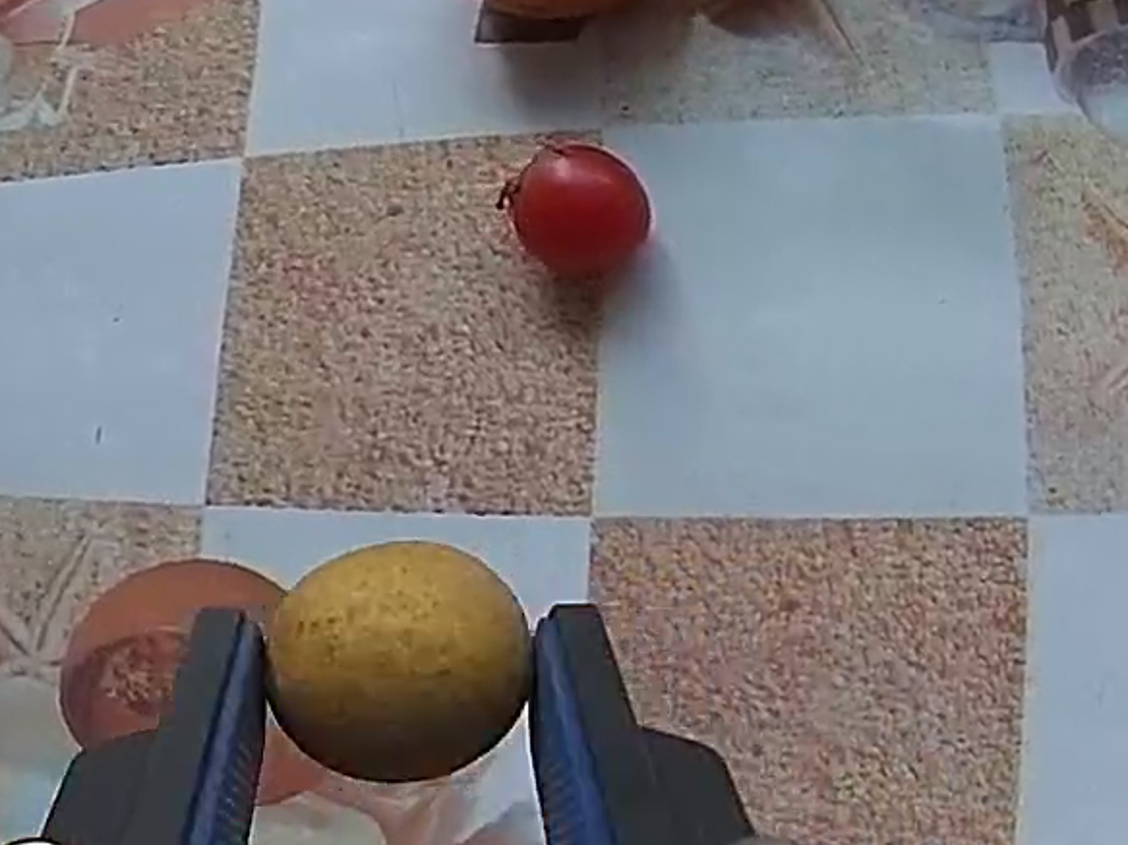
<question>Point to a yellow-green round fruit, then give the depth in cm.</question>
<answer>(397, 658), 11 cm</answer>
